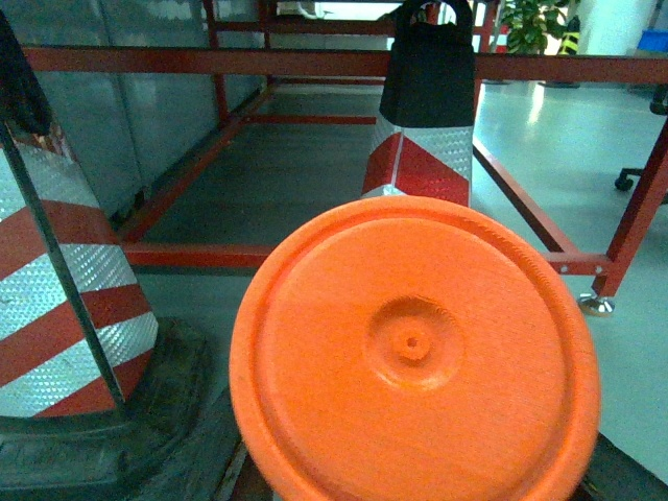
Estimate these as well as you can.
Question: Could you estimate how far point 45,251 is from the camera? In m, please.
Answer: 0.524 m.

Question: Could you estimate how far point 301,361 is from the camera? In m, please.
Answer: 0.062 m.

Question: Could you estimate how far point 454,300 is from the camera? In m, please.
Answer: 0.062 m.

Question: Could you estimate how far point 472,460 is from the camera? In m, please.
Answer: 0.060 m.

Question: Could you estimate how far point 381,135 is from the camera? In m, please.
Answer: 0.584 m.

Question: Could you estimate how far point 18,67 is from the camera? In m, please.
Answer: 0.495 m.

